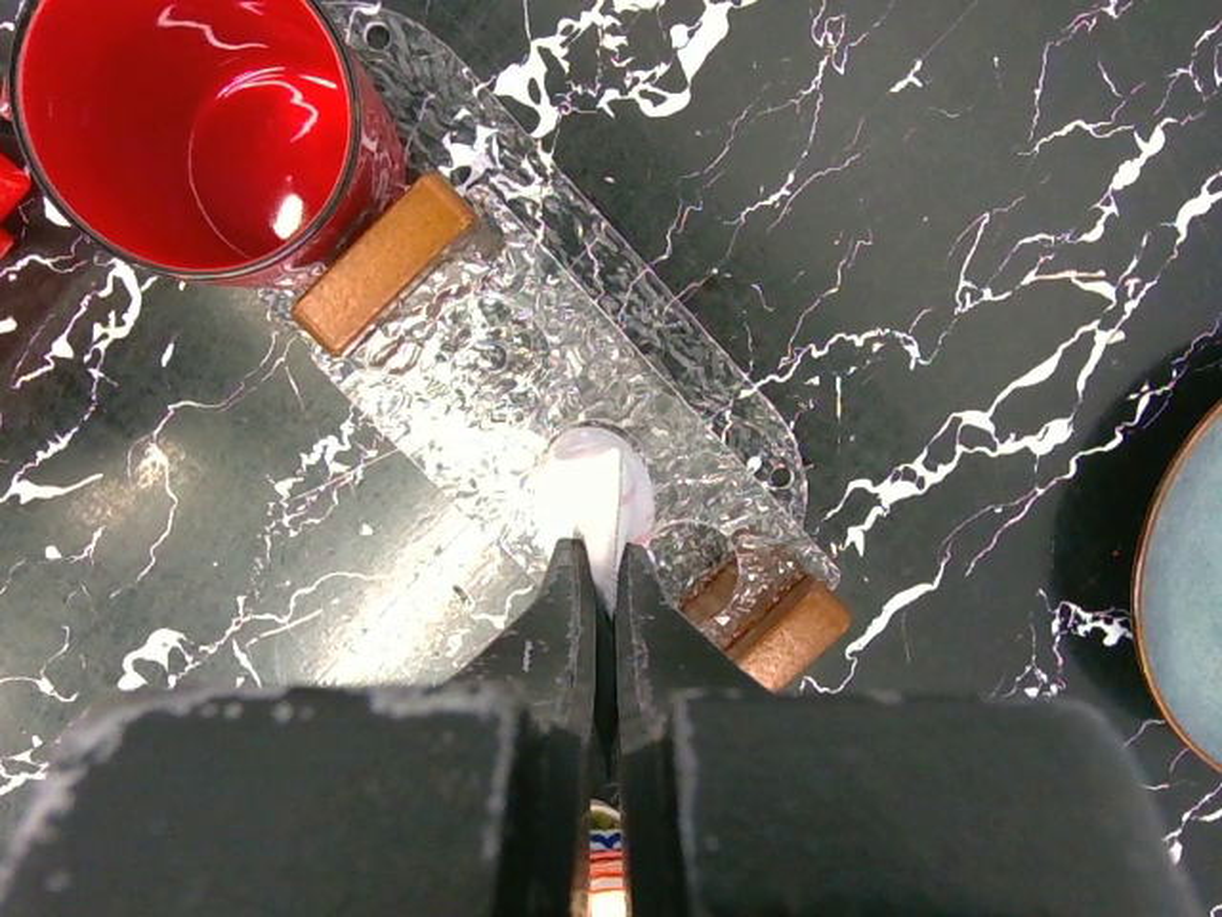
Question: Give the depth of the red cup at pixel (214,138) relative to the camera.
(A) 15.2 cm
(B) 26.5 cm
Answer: B

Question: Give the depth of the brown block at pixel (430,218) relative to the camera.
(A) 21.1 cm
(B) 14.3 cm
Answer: A

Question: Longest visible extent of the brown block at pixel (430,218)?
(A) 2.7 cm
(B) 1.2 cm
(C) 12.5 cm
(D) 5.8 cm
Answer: D

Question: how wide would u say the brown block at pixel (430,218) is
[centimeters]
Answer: 1.8 cm

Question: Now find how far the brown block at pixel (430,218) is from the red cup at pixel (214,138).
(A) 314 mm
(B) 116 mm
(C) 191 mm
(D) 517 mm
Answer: B

